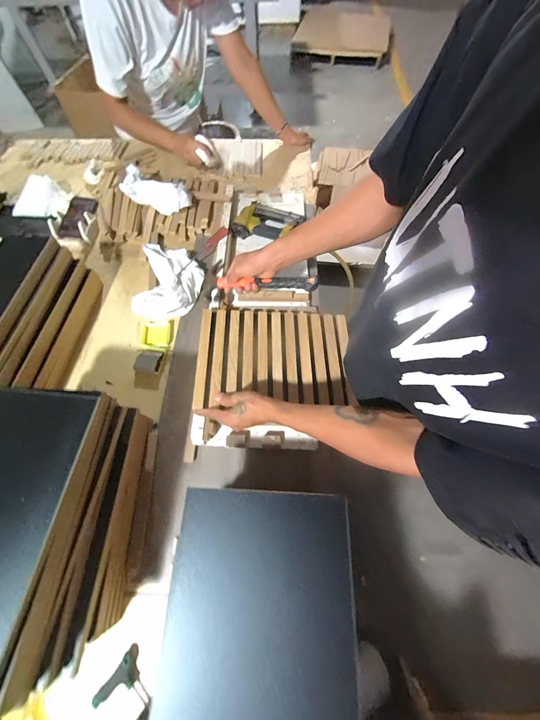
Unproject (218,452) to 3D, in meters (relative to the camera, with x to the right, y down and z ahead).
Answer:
(-0.108, 0.193, 0.520)

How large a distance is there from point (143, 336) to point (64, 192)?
0.636 meters

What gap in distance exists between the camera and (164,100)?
0.848 meters

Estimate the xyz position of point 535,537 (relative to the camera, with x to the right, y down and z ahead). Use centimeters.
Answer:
(20.0, 13.4, 18.8)

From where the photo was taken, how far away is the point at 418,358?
22.6 cm

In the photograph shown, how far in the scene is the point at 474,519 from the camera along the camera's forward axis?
0.248m

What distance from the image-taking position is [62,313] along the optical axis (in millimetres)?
586

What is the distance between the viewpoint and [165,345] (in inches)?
24.28

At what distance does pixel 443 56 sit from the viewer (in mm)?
240

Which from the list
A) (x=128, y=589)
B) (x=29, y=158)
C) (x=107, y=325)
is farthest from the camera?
(x=29, y=158)

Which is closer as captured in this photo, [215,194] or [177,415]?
[177,415]

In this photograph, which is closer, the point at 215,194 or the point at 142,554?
the point at 142,554

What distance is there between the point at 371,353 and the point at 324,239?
0.795 ft

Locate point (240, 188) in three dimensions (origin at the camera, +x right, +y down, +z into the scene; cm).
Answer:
(-10.0, -57.9, 84.4)

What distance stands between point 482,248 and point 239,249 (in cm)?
66.5

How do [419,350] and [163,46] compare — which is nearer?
[419,350]

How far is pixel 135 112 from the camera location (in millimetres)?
821

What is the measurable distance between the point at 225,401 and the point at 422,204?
40.8 centimetres

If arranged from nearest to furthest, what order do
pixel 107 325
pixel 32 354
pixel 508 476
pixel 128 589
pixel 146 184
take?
pixel 508 476, pixel 128 589, pixel 32 354, pixel 107 325, pixel 146 184

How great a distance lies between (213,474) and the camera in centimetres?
49.6

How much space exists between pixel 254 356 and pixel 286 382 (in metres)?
0.090

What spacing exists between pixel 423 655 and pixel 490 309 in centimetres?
154.1

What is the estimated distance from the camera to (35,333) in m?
0.534
